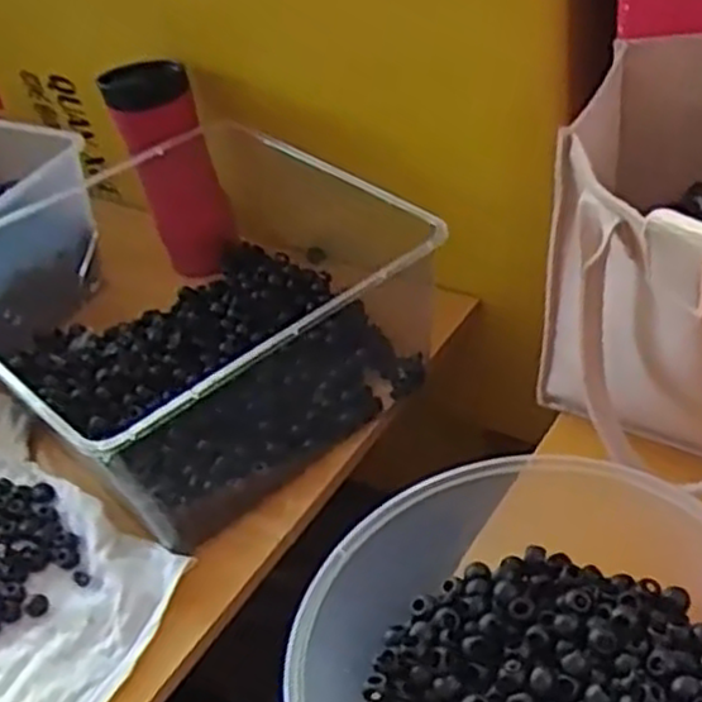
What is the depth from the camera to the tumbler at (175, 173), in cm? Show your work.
Edges: (131, 63), (214, 273)
True size across the view ≈ 20.6 cm
Apparent size = √((214 − 131)² + (273 − 63)²) = 226 px
Focal length ≈ 890 px
Depth = focal length × true size / apparent size = 890 × 20.6 / 226 = 81.1 cm
